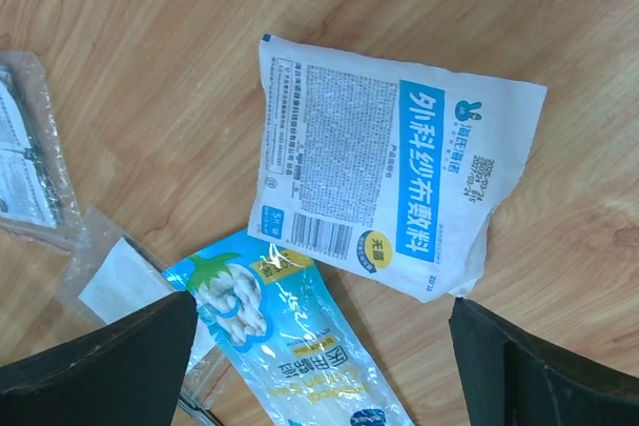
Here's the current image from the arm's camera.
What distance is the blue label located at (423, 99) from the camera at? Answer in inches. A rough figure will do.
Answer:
Roughly 6 in.
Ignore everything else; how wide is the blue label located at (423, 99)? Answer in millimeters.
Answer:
Roughly 16 mm.
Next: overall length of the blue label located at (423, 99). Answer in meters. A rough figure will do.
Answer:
Roughly 0.07 m.
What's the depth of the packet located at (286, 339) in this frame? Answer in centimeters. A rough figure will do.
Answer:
Roughly 25 cm.
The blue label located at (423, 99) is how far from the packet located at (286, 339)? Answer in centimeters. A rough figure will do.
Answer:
Roughly 14 cm.
